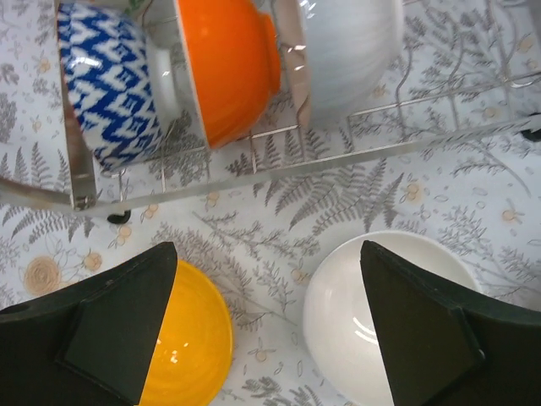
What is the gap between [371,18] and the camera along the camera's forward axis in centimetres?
17.1

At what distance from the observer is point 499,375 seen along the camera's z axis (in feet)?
0.20

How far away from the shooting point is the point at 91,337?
80mm

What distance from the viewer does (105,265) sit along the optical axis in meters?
0.32

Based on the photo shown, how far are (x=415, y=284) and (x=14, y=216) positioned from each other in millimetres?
393

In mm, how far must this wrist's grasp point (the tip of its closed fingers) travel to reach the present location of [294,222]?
150

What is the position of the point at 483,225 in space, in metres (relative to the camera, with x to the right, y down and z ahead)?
(0.177, 0.016, 0.273)

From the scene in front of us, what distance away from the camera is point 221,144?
0.23m

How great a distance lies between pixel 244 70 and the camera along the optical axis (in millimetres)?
188

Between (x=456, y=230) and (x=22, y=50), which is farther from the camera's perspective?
(x=22, y=50)

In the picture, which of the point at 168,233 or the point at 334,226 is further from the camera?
the point at 168,233

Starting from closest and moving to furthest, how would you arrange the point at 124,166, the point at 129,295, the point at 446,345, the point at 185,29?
the point at 446,345
the point at 129,295
the point at 185,29
the point at 124,166

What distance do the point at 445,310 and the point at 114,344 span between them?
8.6cm

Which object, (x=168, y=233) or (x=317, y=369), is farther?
(x=168, y=233)

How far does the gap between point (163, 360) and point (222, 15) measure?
0.27 metres

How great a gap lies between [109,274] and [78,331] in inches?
1.16

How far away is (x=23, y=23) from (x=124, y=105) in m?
0.29

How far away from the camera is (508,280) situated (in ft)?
0.87

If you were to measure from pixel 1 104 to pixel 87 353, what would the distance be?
1.327 feet

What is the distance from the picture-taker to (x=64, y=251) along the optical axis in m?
0.33

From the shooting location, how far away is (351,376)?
0.765 feet

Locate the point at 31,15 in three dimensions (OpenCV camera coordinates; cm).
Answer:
(-26.7, -21.3, 36.8)

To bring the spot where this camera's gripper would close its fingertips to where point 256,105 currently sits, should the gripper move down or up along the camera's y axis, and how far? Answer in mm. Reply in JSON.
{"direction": "up", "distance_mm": 83}

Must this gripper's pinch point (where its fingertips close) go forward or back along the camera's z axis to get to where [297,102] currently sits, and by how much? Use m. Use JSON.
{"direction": "forward", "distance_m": 0.047}

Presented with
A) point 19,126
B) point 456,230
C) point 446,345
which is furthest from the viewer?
point 19,126

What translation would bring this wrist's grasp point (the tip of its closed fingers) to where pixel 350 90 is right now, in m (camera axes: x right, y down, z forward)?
(0.046, -0.085, 0.038)

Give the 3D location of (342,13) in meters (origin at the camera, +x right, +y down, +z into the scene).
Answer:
(0.036, -0.096, 0.163)
